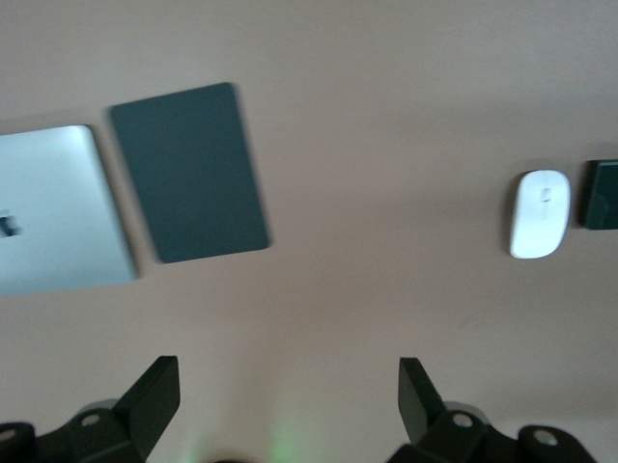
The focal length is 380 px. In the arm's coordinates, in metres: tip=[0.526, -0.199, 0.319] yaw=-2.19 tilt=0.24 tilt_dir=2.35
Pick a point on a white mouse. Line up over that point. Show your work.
White mouse: at (544, 192)
Spot straight below the gripper: (314, 203)
Offset right in the picture ≈ 0.272 m
Offset up in the picture ≈ 0.017 m
Picture right, in the arm's axes = (cos(yaw), sin(yaw)) = (cos(-2.19), sin(-2.19)) = (-0.580, -0.814)
Picture up, in the arm's axes = (-sin(yaw), cos(yaw)) = (0.814, -0.580)
Move = offset right * picture right + offset up * picture up = 0.272 * (-0.580, -0.814) + 0.017 * (0.814, -0.580) = (-0.144, -0.231) m
Target = tip + move = (0.526, -0.199) + (-0.144, -0.231) = (0.382, -0.430) m
Length of the move = sqrt((-0.144)^2 + (-0.231)^2) = 0.272 m
Lined up before the move (within 0.02 m)? 0.272 >= 0.02, so no
